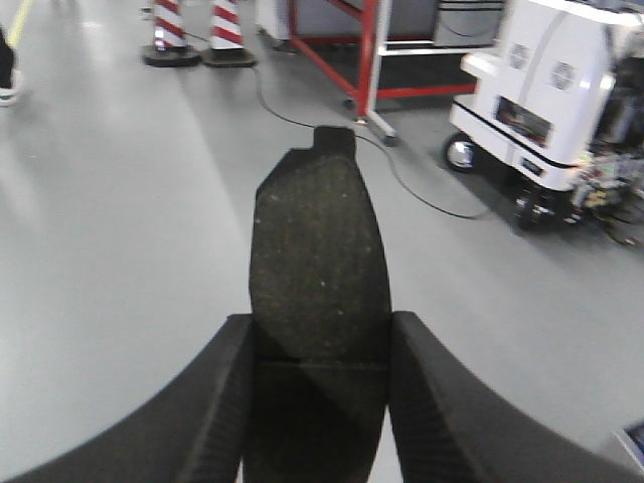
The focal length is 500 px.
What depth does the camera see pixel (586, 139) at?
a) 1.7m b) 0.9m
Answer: a
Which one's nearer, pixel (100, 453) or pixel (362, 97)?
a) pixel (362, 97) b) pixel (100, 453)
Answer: b
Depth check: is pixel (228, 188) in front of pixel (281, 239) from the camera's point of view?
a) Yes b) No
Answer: b
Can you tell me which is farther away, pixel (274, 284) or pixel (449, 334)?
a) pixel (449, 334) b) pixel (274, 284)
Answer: a
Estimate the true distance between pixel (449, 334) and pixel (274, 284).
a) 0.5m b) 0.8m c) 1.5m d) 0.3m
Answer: c
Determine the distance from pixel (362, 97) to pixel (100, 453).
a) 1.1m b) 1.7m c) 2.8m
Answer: c
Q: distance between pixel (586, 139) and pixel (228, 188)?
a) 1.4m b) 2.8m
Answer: a
